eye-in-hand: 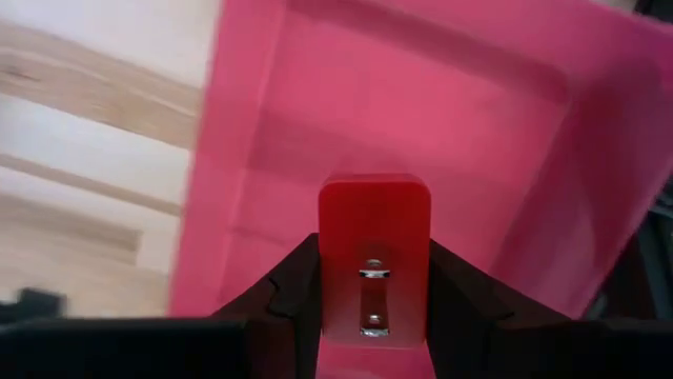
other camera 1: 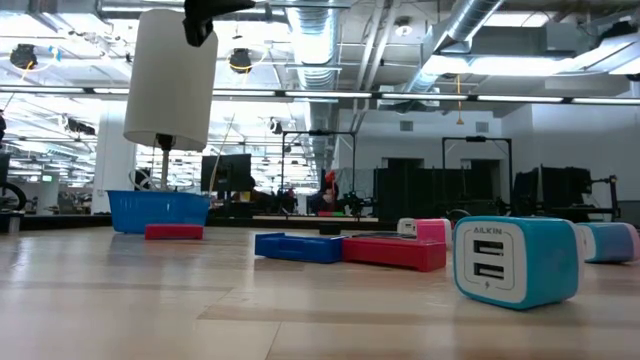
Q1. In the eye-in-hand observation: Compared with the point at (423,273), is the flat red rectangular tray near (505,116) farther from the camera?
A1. Yep.

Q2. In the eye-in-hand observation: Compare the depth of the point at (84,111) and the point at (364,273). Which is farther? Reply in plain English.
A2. The point at (84,111) is the more distant one.

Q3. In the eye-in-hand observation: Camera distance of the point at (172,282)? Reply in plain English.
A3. 232 millimetres, roughly.

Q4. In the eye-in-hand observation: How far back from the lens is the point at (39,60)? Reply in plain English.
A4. 187 millimetres, roughly.

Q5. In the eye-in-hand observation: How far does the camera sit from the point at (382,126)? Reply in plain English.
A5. Around 203 millimetres.

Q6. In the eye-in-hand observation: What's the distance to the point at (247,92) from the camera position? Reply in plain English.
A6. 195 millimetres.

